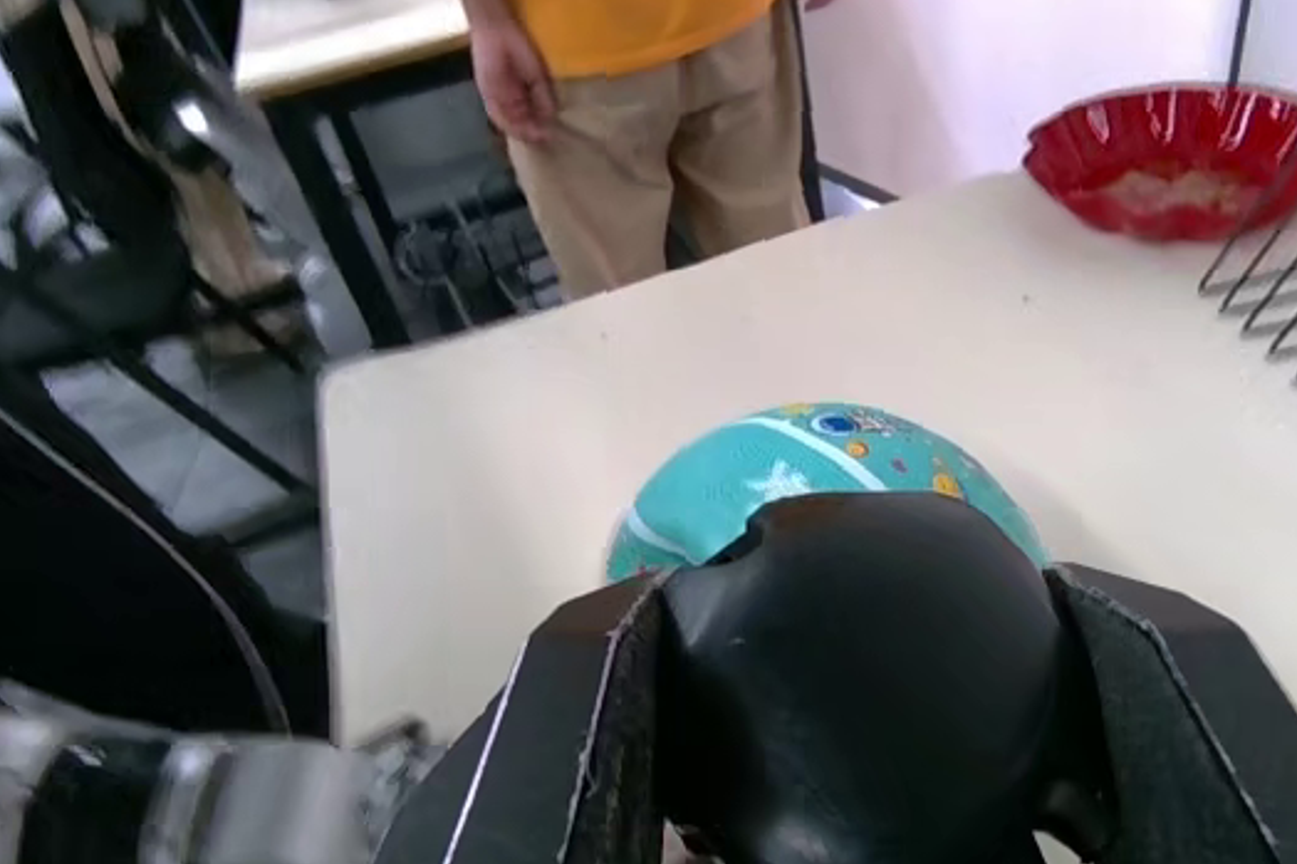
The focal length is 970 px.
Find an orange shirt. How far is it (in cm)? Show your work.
Pixel: (624, 8)
Edges: (516, 14), (763, 14)
Size in the image = 763 - 516 = 247 px
Real size ≈ 27.0 cm
Distance = focal length × real size / size in the image = 970 × 27.0 / 247 = 106.0 cm
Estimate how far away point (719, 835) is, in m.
0.082
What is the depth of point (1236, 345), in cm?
59.7
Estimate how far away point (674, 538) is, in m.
0.338
